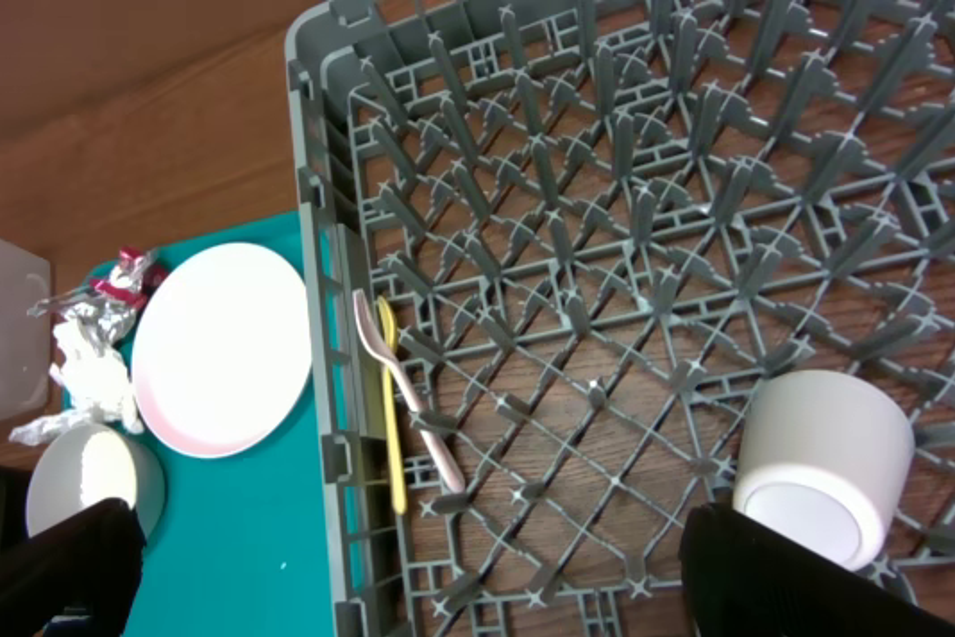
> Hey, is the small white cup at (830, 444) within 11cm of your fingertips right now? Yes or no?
No.
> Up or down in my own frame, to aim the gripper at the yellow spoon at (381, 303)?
Down.
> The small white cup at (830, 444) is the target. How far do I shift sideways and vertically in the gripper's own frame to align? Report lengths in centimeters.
Right by 19.0cm, down by 8.9cm.
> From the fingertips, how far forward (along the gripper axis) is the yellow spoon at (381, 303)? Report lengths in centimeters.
~33.8cm.
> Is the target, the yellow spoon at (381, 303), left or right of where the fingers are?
Left.
